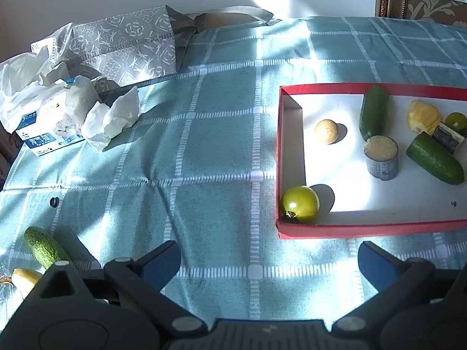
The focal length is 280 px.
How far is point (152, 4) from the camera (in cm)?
59.1
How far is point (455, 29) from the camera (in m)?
0.485
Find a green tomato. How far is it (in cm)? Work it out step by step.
Location: (300, 203)
Edge pixels: (282, 196), (318, 211)
Apparent size = sqrt((318 - 282)**2 + (211 - 196)**2) = 39 px
Actual size ~ 3.3 cm
Distance = focal length * actual size / apparent size = 280 * 3.3 / 39 = 23.7 cm
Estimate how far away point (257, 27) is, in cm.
50.6
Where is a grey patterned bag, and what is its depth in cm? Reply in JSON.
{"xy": [139, 47], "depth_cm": 39.4}
